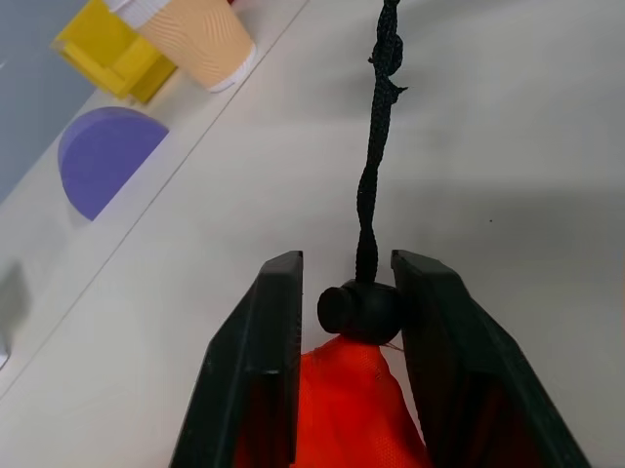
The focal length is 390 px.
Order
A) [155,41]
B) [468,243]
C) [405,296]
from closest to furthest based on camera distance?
1. [405,296]
2. [468,243]
3. [155,41]

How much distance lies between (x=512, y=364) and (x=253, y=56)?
1.018 feet

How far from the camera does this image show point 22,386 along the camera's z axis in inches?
10.06

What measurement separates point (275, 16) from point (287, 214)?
0.236 meters

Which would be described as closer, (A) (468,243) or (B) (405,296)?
(B) (405,296)

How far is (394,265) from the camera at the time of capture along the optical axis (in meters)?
0.110

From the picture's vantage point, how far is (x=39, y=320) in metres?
0.295

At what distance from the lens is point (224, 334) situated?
0.069 m

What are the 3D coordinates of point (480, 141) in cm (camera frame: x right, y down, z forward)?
(6.4, -3.6, 14.6)

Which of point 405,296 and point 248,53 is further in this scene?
point 248,53

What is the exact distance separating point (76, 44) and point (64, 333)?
0.359 meters

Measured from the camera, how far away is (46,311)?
297 mm

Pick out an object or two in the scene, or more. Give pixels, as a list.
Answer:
- round black cord stopper (358,310)
- dark cord (376,157)

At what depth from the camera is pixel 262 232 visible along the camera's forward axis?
192 millimetres

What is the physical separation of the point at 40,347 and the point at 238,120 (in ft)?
0.704

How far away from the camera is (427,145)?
6.28 inches

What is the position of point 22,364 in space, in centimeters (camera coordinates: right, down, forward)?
(-20.7, 9.2, 27.3)

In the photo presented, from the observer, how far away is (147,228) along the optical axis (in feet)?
0.886
